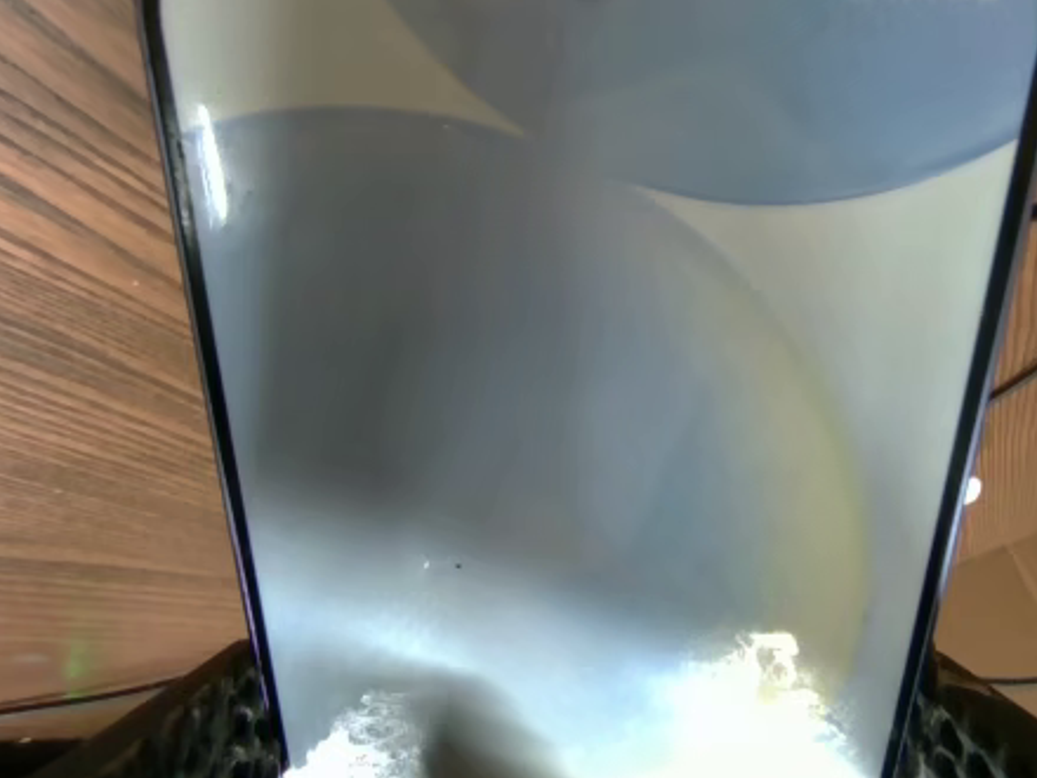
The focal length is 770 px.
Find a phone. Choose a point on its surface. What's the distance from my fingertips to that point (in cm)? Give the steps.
Where the fingertips would meet: at (593, 685), depth ≈ 9.5 cm
Phone: at (602, 227), depth ≈ 6.8 cm
Ahead = object depth - fingertip depth = 6.8 - 9.5 = -2.7 cm
Right of the fingertips ≈ 0.1 cm
Down from the fingertips ≈ -5.0 cm
Total distance = √(ahead² + right² + down²) = √((-2.7)² + 0.1² + (-5.0)²) = 5.7 cm
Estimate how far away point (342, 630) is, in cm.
8.5
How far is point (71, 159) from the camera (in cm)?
13.4
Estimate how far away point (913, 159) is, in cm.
6.4
